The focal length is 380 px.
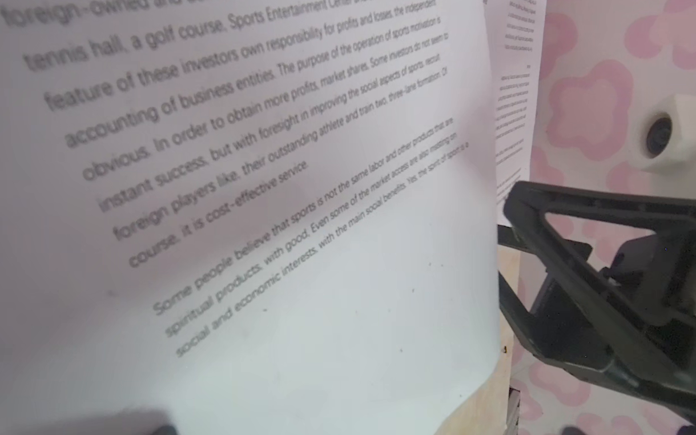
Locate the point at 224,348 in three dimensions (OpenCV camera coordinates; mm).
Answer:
(-33, 33, 103)

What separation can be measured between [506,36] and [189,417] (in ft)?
0.878

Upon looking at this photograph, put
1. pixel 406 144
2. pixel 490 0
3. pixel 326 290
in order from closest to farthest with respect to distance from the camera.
pixel 326 290, pixel 406 144, pixel 490 0

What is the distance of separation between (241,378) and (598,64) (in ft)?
1.392

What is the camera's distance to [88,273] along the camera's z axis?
7.7cm

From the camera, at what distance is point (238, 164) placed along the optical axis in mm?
100

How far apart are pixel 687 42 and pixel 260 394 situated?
43.6 cm

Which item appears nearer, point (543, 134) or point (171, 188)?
point (171, 188)

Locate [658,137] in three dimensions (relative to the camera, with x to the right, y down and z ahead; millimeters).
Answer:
(162, -39, 194)

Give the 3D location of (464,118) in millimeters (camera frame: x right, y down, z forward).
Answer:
(56, -44, 184)

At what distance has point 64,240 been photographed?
0.073 meters

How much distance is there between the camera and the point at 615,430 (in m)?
0.451

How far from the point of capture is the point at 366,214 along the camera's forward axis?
0.143 meters

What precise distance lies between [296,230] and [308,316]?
0.093 feet

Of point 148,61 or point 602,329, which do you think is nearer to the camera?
point 148,61

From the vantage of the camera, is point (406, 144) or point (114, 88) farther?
point (406, 144)

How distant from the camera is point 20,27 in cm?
6.5

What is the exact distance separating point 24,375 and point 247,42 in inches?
3.12

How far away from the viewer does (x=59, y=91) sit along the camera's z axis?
7.0 cm

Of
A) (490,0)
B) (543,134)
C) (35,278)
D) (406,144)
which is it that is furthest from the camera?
(543,134)

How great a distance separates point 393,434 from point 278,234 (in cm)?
12.3

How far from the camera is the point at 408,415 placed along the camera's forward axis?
19.0 centimetres

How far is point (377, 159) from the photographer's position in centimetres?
14.3
